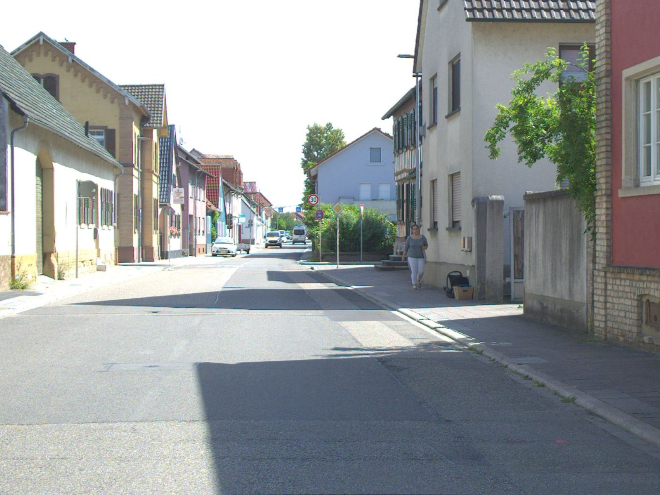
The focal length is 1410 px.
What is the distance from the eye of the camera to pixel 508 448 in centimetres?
1006

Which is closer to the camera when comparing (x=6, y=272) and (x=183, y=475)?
(x=183, y=475)

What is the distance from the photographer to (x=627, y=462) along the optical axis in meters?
9.46

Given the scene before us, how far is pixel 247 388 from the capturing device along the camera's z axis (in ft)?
44.3

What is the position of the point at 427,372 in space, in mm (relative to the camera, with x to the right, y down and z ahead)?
(1056, 1350, 15327)

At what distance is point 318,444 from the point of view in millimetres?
9977

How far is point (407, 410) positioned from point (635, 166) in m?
6.76

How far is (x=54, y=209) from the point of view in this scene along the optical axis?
142 ft

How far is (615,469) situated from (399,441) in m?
1.76

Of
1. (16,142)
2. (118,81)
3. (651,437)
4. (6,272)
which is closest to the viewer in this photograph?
(651,437)

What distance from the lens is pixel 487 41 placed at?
98.1 feet

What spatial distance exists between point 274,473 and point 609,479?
2.07 m

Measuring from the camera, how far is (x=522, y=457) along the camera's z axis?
9580 mm

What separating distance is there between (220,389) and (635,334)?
6154mm

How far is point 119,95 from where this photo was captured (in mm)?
72841

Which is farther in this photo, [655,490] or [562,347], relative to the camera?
[562,347]

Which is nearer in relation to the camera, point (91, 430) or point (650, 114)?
point (91, 430)

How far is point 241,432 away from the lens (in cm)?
1052

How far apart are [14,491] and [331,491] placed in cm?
185

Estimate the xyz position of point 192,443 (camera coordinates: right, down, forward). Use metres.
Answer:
(-0.97, 1.36, 9.91)

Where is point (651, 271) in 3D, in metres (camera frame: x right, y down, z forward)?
(3.80, 0.28, 16.66)

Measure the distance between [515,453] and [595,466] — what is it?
0.70 m

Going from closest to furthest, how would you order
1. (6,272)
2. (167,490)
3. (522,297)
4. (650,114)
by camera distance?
(167,490)
(650,114)
(522,297)
(6,272)
